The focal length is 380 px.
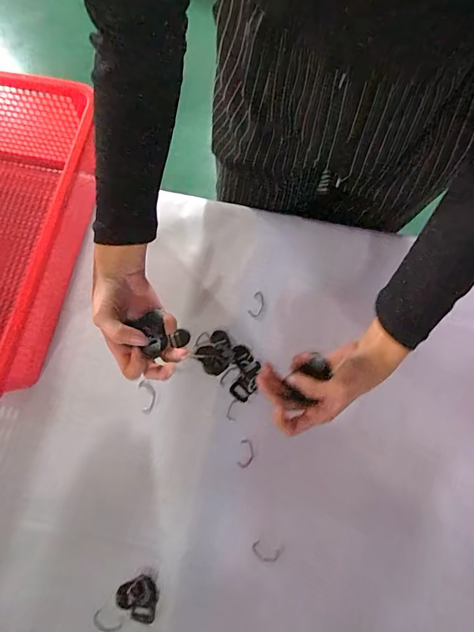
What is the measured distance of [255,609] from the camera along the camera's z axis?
0.42 metres

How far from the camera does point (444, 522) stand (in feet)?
1.47

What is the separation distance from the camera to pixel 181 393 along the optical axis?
47.9 centimetres

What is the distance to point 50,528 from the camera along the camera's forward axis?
443mm

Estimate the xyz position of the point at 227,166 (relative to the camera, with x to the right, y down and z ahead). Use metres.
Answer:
(-0.012, -0.193, 0.493)

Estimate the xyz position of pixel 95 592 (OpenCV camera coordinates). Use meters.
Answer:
(-0.158, 0.307, 0.427)

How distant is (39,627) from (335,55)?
698 millimetres

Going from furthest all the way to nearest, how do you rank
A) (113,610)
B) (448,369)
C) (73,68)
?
(73,68)
(448,369)
(113,610)

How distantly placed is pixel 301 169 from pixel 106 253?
0.852ft

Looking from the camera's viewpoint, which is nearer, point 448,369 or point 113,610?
point 113,610

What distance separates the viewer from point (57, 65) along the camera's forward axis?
168.0cm

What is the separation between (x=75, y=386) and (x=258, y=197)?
34.9cm

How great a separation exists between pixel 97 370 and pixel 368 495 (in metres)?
0.37

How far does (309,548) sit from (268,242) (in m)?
0.38

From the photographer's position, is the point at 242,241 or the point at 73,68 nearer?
the point at 242,241

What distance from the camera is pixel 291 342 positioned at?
499mm

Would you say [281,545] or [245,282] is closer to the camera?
[281,545]

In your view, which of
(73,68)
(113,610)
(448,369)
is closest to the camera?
(113,610)

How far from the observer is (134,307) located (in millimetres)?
415

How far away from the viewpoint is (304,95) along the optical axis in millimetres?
434

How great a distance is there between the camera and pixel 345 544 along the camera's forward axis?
0.45 metres

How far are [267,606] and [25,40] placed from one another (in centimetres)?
211.3

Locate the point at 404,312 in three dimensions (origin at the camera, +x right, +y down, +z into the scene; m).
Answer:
(0.166, -0.003, 0.379)
